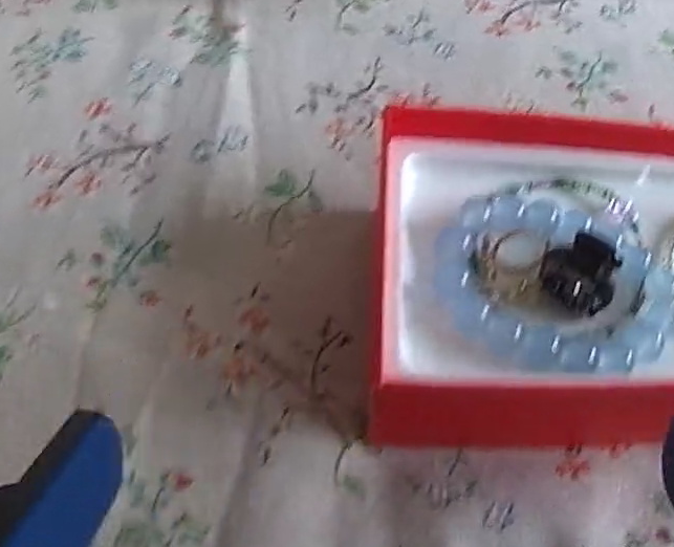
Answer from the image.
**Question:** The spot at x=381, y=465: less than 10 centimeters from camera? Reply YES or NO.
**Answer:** NO.

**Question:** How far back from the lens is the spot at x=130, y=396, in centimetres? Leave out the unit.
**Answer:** 20

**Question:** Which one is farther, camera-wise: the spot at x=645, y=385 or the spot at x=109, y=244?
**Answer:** spot at x=109, y=244

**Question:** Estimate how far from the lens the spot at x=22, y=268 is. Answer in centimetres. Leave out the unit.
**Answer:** 22

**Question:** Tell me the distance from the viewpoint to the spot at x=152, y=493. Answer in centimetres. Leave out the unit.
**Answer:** 18

